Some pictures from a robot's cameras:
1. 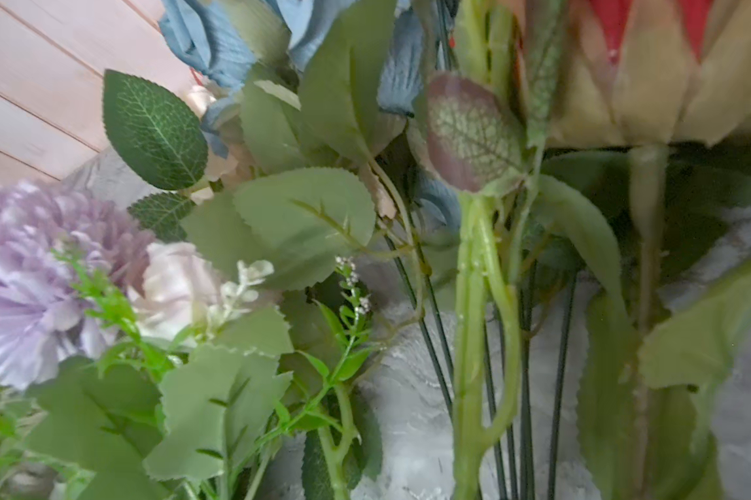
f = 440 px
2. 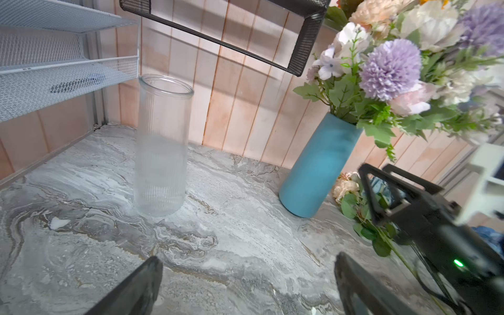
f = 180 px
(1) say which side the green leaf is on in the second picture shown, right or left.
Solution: Right
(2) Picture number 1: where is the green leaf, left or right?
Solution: Left
